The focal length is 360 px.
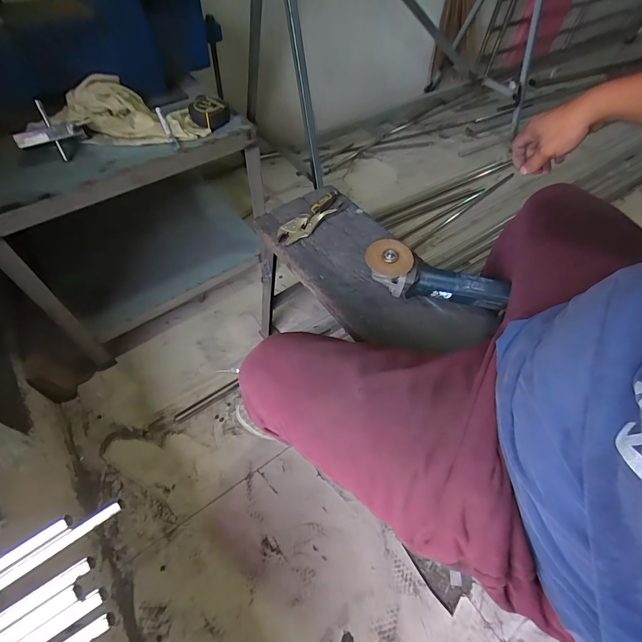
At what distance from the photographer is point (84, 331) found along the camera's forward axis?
90.1 cm

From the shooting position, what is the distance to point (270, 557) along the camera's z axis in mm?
823

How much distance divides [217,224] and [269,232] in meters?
0.421

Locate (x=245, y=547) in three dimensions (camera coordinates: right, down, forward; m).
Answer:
(-0.173, 0.520, 0.831)

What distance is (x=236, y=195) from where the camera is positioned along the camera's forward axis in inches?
53.32

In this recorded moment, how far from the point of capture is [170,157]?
766 mm

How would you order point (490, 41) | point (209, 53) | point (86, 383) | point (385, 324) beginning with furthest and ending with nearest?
point (490, 41) > point (86, 383) > point (209, 53) > point (385, 324)

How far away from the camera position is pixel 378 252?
0.690m

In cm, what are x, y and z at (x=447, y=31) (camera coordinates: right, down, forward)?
(51.4, -117.6, 147.0)

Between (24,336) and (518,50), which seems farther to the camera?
(518,50)

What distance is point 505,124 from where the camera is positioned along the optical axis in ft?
5.176

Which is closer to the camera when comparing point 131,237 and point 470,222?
point 131,237

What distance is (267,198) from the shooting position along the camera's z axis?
149.2 centimetres

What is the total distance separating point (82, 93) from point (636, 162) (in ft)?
6.316

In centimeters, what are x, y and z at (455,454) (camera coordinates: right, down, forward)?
(14.8, 14.6, 39.7)

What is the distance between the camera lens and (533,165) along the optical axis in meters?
0.596

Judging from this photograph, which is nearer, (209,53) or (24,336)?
(209,53)

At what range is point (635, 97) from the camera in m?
0.463

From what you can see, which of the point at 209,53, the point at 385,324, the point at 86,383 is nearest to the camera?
the point at 385,324

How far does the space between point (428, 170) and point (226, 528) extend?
4.862ft

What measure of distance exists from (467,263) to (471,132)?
678 mm

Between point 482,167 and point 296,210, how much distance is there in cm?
105.1

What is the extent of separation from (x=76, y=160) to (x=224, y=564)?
0.931 meters
